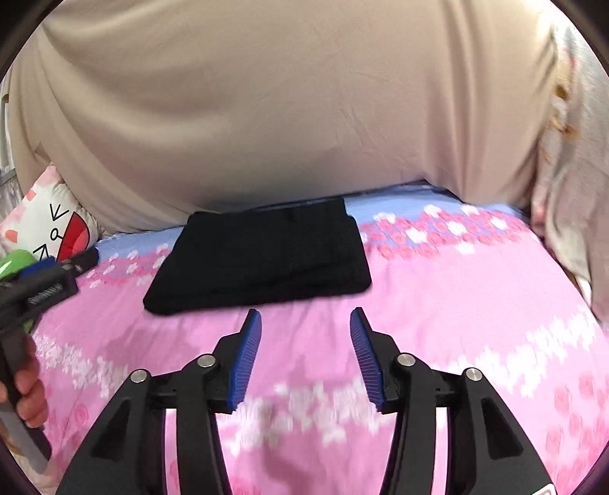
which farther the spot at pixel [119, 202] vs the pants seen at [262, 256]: spot at pixel [119, 202]
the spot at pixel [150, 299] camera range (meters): 0.31
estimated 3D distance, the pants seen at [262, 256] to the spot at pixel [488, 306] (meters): 0.33
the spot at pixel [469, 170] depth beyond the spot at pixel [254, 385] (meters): 0.16
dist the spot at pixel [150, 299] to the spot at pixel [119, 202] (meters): 0.40
